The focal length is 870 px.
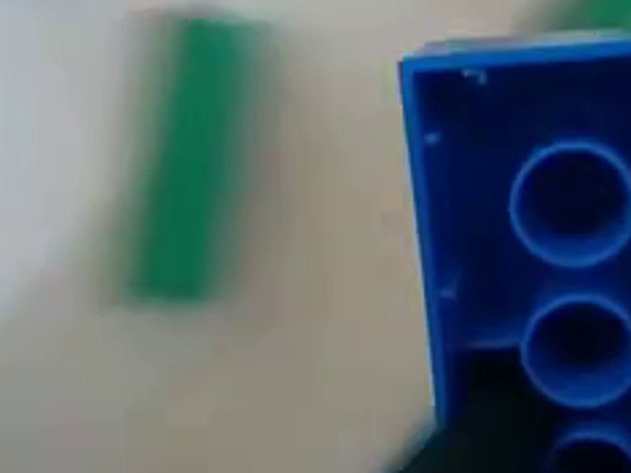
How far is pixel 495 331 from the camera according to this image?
8.7 cm

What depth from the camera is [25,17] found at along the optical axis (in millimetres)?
234

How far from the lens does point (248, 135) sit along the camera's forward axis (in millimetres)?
248

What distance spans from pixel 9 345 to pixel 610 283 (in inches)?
7.83

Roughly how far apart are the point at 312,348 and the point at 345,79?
0.078m

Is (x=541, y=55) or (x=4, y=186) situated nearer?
(x=541, y=55)

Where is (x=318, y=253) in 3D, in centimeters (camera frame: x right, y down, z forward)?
(0.2, 0.5, 25.7)

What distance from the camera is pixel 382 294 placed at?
262 mm

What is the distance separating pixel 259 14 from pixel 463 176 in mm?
167

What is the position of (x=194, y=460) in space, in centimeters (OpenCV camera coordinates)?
(-3.3, 6.5, 26.3)

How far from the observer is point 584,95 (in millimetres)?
82

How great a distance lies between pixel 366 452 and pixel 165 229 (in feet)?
0.307

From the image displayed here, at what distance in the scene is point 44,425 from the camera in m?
0.255

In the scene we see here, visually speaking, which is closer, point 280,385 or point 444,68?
point 444,68

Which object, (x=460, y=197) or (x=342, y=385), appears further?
(x=342, y=385)

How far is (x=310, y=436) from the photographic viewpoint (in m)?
0.268

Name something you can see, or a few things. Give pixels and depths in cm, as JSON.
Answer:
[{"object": "blue brick", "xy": [573, 219], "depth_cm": 8.5}]

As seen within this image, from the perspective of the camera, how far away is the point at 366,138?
0.253 m
